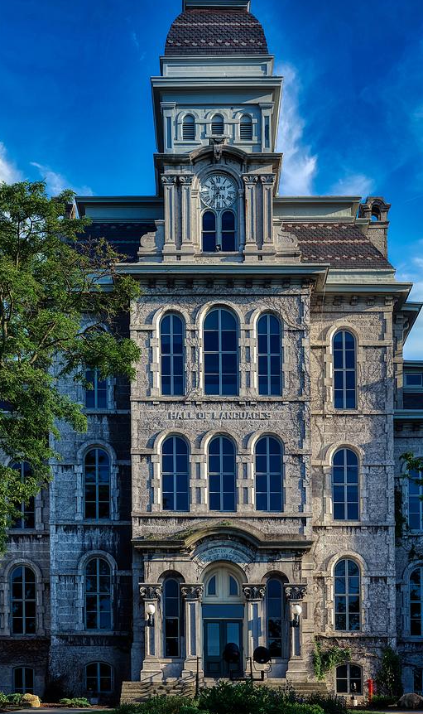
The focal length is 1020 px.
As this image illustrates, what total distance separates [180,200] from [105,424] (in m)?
8.00

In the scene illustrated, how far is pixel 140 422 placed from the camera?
109 ft

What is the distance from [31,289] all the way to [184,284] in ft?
29.4

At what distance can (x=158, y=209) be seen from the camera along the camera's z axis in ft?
125

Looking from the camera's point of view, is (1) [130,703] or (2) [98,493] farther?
(2) [98,493]

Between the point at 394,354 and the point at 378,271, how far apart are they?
431 cm

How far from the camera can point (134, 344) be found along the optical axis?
2927 centimetres

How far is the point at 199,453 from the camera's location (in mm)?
33140

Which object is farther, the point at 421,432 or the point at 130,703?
the point at 421,432

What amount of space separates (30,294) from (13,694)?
1421 cm

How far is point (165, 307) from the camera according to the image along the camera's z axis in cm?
3384

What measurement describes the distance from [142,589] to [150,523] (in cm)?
210

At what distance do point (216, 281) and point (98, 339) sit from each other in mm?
6466

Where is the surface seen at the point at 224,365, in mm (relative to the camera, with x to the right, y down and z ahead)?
(438, 287, 33750)

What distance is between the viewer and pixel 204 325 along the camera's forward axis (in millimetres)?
33935

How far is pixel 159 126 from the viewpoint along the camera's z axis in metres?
39.2

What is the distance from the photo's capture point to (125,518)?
3466 centimetres

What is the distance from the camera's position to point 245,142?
3534cm

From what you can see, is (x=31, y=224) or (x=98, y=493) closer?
(x=31, y=224)

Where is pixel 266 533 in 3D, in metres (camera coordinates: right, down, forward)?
(1.77, 5.62, 32.64)

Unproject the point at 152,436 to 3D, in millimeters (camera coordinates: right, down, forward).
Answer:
(-1914, 2575, 33299)
